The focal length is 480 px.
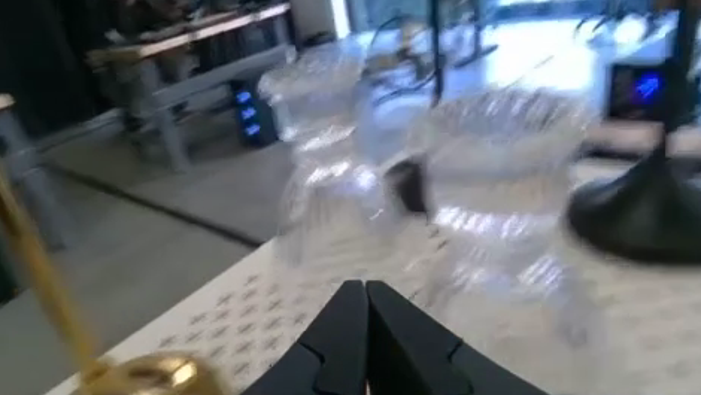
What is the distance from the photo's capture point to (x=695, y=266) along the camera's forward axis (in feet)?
0.617

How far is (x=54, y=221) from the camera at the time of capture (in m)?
2.694

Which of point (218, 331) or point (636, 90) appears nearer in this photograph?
point (218, 331)

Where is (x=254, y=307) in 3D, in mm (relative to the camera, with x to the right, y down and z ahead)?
(-43, 49, 210)

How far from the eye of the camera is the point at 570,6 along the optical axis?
400.3 cm

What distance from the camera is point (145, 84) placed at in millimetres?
3311

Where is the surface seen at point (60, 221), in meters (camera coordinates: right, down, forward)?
(-1.707, 0.140, 2.723)

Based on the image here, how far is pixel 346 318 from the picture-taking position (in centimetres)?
8.3

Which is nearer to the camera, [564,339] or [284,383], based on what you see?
[284,383]

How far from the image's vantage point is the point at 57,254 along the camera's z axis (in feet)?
8.499

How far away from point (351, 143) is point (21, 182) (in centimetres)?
300.3

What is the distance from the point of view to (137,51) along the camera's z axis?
3200 mm

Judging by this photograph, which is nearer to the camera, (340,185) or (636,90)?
(340,185)

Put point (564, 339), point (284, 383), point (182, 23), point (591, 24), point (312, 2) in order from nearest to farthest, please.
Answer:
point (284, 383)
point (564, 339)
point (182, 23)
point (591, 24)
point (312, 2)

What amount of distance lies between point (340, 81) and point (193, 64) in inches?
148.43

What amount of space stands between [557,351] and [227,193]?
290.8 centimetres

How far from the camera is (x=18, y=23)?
3925 mm

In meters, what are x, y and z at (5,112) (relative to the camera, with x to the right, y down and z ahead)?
(-1.824, -0.450, 2.449)

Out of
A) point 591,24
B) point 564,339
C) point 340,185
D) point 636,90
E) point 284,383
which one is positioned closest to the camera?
point 284,383

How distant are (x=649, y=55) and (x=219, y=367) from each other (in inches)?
91.96

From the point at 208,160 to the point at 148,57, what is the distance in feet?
2.671

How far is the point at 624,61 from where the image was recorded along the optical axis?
6.947 feet

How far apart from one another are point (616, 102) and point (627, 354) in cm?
235.2
